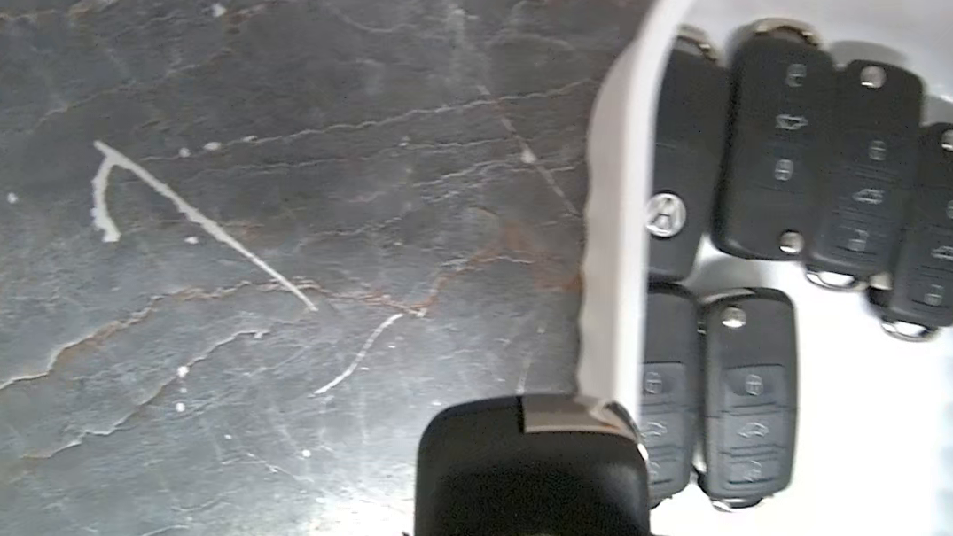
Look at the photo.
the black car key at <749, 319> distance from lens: 18 cm
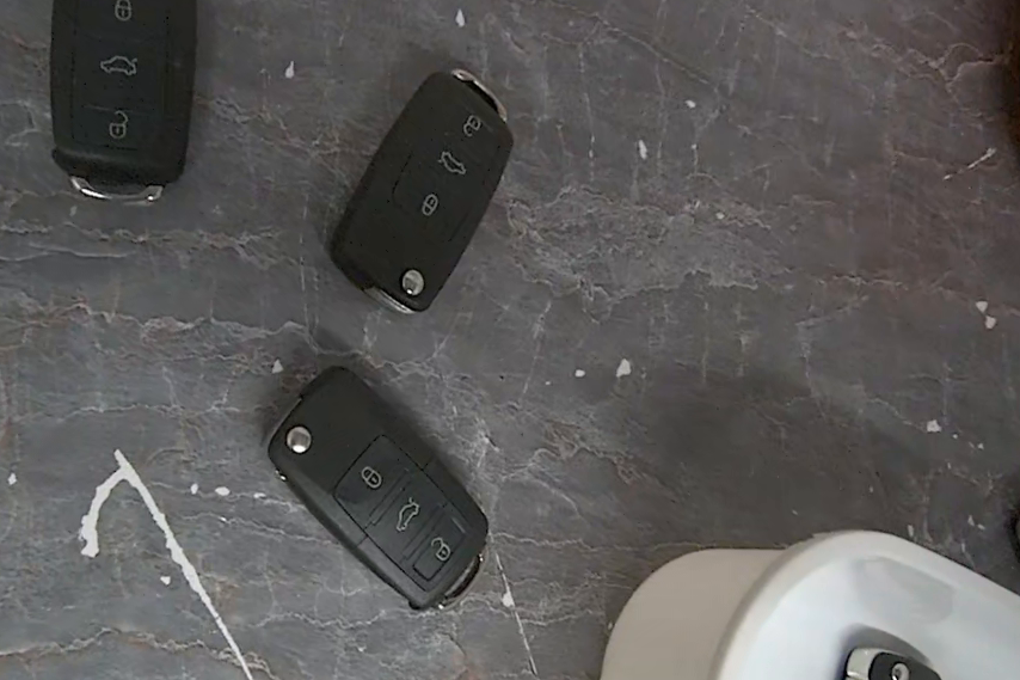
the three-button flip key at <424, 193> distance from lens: 22 cm
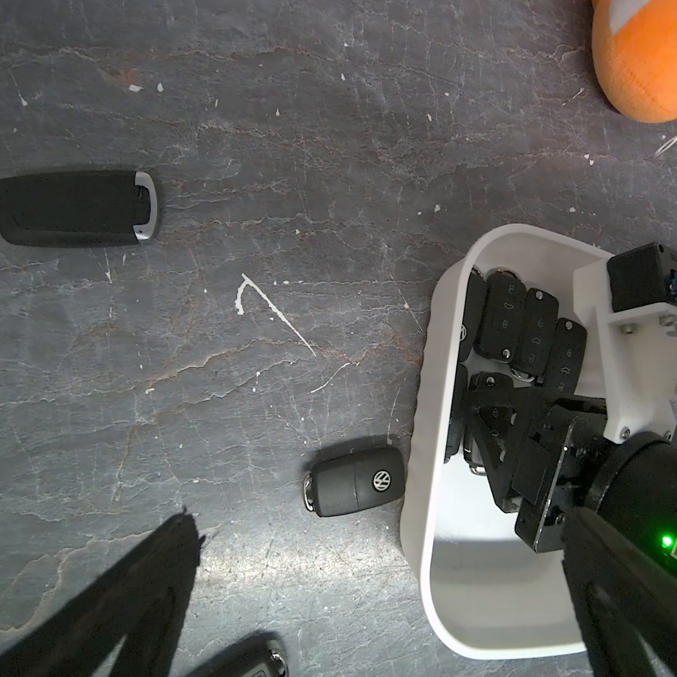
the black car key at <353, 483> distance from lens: 25 cm
